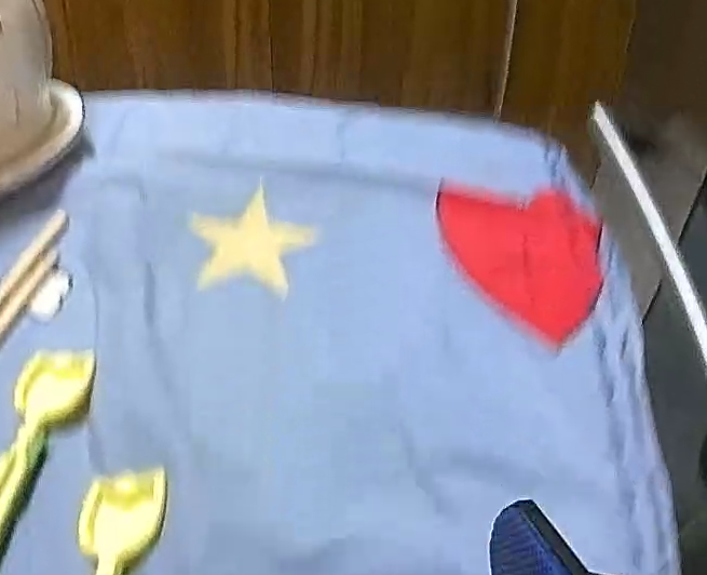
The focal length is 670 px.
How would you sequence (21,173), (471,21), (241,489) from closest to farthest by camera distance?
1. (241,489)
2. (21,173)
3. (471,21)

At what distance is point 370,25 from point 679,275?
798 millimetres

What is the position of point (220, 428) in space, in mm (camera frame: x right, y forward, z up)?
(-37, 182, -40)

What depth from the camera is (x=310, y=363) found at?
203 millimetres

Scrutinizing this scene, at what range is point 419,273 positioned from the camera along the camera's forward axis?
0.237 m

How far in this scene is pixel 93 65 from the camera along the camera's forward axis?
1.110m

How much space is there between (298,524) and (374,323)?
0.253 feet

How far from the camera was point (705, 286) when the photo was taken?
0.451 m

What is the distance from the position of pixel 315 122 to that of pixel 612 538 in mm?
220

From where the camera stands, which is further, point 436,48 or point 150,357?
point 436,48

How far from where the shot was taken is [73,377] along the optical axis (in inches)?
7.45

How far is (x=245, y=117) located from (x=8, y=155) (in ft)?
0.370

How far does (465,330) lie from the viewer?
0.218 m

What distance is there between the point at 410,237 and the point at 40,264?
0.141 m

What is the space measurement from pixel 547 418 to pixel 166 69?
1.098 m

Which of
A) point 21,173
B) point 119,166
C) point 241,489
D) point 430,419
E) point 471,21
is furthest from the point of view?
point 471,21

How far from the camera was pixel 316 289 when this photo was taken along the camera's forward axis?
228 millimetres

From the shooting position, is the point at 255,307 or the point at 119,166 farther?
the point at 119,166

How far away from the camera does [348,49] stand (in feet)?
3.600

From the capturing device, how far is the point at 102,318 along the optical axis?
213mm

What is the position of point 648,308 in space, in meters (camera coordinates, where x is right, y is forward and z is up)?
(0.255, 0.532, -0.014)

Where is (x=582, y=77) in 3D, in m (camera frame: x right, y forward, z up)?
(0.276, 0.722, 0.243)

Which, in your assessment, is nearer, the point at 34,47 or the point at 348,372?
the point at 348,372
